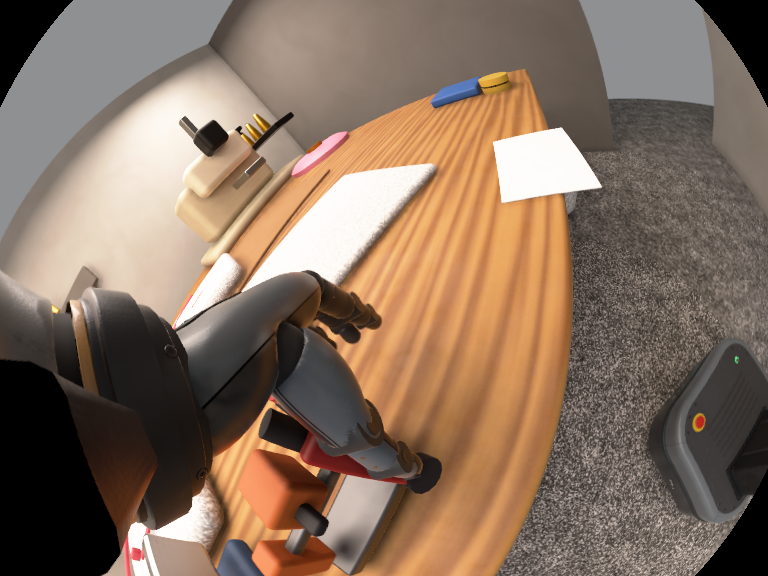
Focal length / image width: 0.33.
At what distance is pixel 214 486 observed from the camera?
26.3cm

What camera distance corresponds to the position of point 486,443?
0.518ft

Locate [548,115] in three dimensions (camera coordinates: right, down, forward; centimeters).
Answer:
(106.9, -112.1, 114.9)

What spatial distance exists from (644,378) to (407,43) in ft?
6.896

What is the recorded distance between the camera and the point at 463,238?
0.299m

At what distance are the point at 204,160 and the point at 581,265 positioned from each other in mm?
1876

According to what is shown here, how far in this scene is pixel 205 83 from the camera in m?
1.342

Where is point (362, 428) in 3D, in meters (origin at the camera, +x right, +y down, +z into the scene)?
(-0.008, 0.055, 0.090)

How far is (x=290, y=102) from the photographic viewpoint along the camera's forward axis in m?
1.768

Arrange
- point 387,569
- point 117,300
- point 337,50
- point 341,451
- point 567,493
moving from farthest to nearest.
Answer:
point 337,50, point 567,493, point 387,569, point 341,451, point 117,300

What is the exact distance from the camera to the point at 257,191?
4.391 ft

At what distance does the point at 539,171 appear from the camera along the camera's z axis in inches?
11.29

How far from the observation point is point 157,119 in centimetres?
111.7

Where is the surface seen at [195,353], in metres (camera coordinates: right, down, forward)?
(-0.047, 0.016, 0.050)

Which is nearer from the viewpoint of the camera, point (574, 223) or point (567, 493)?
point (567, 493)

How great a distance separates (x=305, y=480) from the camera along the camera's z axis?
10.1cm

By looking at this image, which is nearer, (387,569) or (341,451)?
(341,451)

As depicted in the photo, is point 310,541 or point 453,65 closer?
point 310,541

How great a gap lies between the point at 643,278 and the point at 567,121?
113.9 centimetres

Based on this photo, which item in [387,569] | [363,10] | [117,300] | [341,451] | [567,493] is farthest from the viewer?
[363,10]

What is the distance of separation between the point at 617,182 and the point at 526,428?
165.0 centimetres

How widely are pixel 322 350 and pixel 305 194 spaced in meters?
0.830

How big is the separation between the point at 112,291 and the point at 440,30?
184.8 cm
